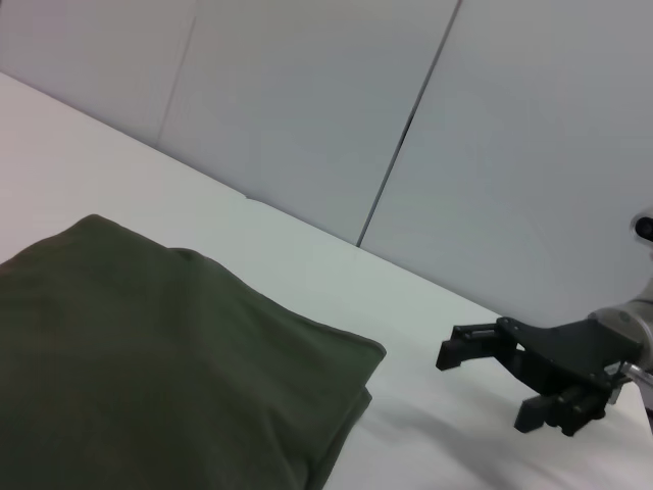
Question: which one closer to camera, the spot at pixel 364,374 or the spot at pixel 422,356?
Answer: Of the spot at pixel 364,374 and the spot at pixel 422,356, the camera is closer to the spot at pixel 364,374.

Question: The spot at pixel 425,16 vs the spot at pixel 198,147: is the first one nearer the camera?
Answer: Yes.

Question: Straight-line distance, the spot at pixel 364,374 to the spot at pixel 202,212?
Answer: Measured in 3D, the distance from the spot at pixel 364,374 to the spot at pixel 202,212 is 36.2cm.

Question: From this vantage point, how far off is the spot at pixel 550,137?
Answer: The spot at pixel 550,137 is at a depth of 77.0cm.

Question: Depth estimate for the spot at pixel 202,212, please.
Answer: In camera coordinates, the spot at pixel 202,212 has a depth of 76.1cm.

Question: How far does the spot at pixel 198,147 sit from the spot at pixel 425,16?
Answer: Going straight from the spot at pixel 425,16 to the spot at pixel 198,147 covers 38.6cm.

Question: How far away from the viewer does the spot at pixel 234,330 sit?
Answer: Looking through the camera, the spot at pixel 234,330 is about 47.1cm away.

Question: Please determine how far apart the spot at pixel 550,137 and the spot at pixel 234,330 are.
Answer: The vector from the spot at pixel 550,137 to the spot at pixel 234,330 has a length of 50.0cm.

